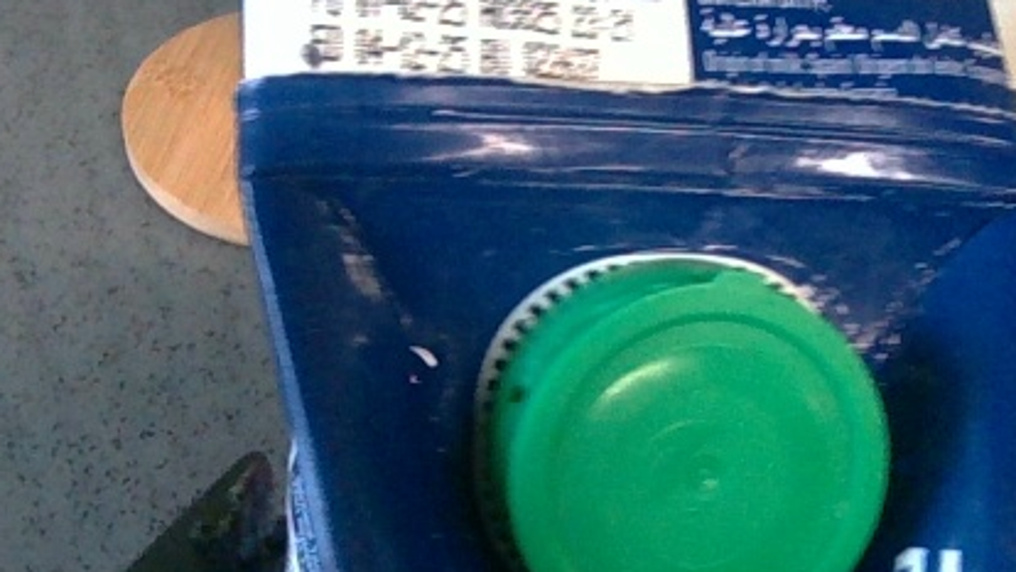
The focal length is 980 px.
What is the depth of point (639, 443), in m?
0.064
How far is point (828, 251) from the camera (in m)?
0.072
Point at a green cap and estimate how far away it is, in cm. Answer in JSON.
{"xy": [681, 479], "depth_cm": 6.5}
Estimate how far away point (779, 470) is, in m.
0.066
